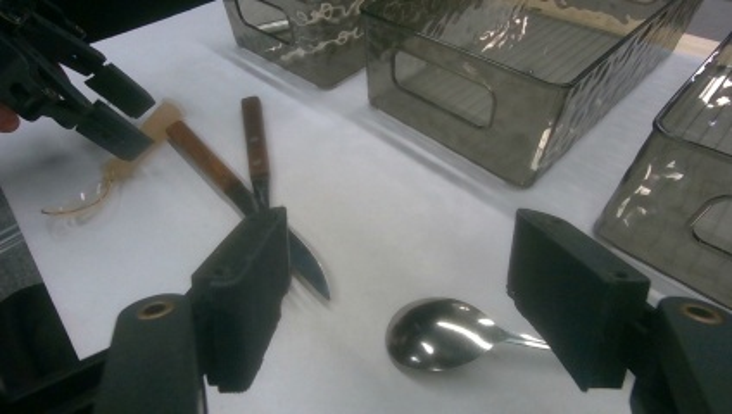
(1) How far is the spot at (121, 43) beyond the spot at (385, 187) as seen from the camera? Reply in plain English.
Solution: From the viewpoint, the spot at (121, 43) is farther than the spot at (385, 187) by approximately 0.161 m.
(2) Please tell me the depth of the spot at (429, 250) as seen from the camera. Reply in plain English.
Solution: The estimated depth of the spot at (429, 250) from the camera is 0.218 m.
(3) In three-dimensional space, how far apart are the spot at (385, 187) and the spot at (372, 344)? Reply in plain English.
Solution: The Euclidean distance from the spot at (385, 187) to the spot at (372, 344) measures 0.107 m.
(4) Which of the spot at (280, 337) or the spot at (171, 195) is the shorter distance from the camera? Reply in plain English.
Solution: Of the spot at (280, 337) and the spot at (171, 195), the one in front from the camera's view is the spot at (280, 337).
